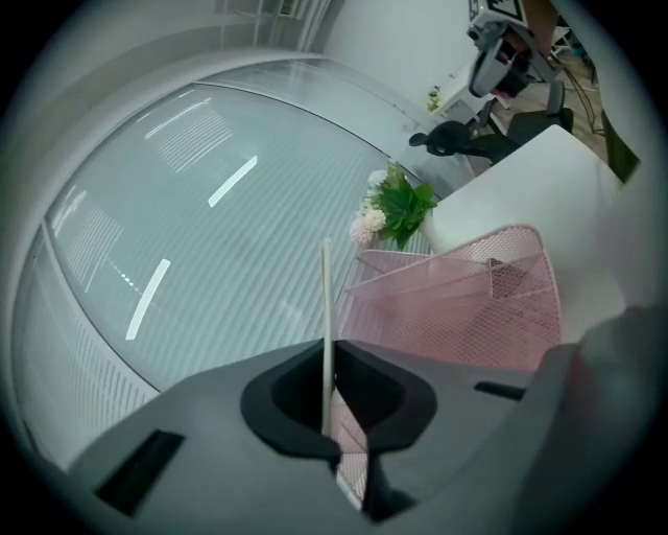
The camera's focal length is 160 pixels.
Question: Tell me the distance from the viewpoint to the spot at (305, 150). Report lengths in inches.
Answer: 19in

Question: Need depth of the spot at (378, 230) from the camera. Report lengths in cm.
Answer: 32cm

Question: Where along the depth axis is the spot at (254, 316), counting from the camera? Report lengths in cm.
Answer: 31cm

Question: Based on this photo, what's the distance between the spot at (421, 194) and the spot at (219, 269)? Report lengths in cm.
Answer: 47cm

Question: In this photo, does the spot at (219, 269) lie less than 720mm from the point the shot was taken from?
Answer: Yes

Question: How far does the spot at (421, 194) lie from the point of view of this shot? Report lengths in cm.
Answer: 30cm

